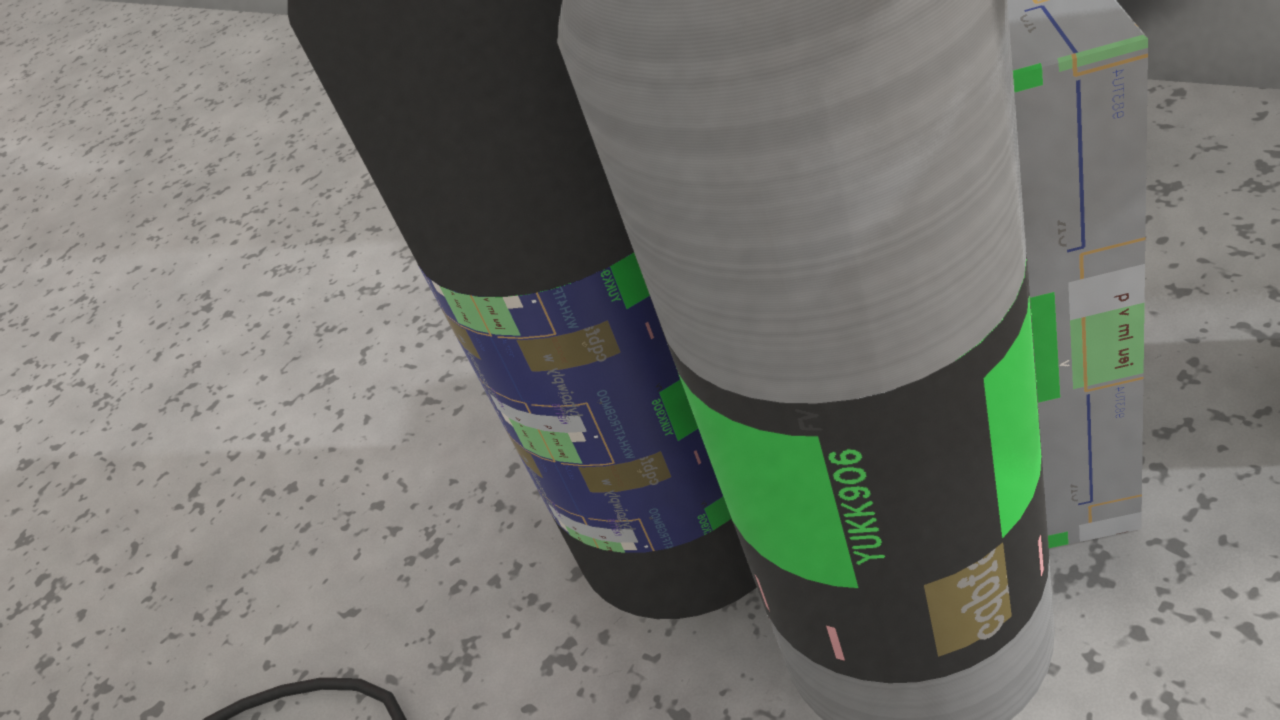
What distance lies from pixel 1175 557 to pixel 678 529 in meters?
0.161

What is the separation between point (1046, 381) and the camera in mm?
327

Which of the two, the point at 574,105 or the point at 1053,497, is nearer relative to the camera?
the point at 574,105

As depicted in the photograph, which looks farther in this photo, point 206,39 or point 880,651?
point 206,39

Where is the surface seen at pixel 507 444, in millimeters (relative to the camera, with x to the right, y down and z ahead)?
(-58, 37, 493)

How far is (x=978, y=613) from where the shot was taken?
0.299 meters

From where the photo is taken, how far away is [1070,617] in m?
0.360

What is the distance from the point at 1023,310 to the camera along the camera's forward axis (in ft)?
0.840

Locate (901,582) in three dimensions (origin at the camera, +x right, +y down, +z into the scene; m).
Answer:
(0.066, 0.056, 0.284)

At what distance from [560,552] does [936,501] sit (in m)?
0.206

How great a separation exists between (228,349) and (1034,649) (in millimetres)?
449

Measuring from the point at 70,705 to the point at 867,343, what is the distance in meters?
0.384

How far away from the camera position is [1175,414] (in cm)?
40.4

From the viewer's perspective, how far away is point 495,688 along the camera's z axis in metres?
0.403

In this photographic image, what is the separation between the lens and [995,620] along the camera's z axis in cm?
30.5

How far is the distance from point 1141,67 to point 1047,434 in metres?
0.121

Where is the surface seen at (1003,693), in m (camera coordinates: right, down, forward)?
(0.106, 0.097, 0.330)

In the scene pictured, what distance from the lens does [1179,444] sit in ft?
1.295

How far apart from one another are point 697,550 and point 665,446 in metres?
0.051

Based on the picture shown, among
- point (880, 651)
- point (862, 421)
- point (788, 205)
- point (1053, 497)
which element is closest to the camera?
point (788, 205)

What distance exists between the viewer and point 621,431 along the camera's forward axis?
0.337m

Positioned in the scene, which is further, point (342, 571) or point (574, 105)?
point (342, 571)

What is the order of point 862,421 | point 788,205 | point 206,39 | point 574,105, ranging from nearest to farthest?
point 788,205 → point 862,421 → point 574,105 → point 206,39
